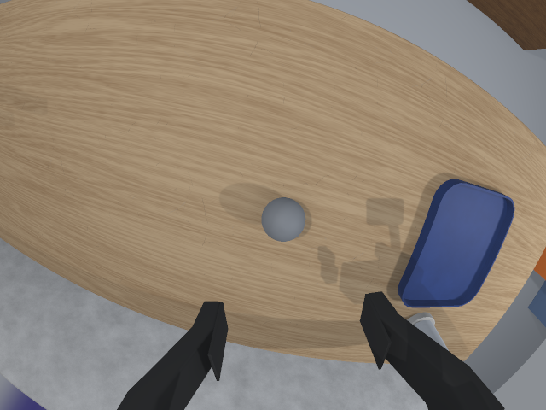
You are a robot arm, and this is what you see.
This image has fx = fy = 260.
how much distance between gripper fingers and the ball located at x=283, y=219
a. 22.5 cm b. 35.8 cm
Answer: a
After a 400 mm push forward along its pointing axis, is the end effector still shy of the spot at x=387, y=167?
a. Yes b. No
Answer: b
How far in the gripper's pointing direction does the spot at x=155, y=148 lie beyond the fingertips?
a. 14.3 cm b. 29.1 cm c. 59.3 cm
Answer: b
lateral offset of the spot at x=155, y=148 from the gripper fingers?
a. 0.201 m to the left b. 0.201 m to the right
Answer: a
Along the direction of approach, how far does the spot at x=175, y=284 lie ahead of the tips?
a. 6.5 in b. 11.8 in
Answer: b
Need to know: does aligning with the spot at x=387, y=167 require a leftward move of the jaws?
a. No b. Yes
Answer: a
